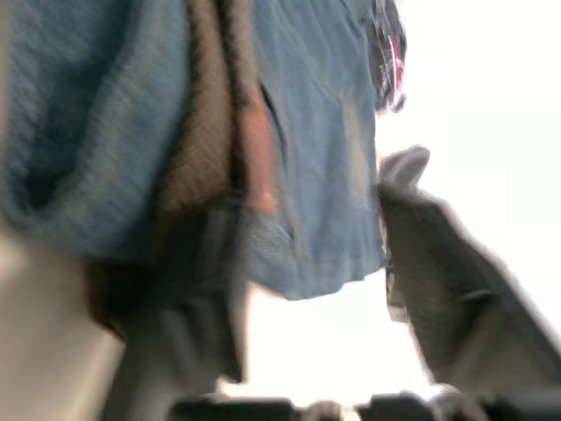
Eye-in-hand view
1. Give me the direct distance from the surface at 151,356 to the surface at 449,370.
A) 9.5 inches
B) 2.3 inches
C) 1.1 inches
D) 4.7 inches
B
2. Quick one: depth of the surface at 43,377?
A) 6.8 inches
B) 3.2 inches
B
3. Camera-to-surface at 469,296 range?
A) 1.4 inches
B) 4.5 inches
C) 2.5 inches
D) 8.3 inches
C
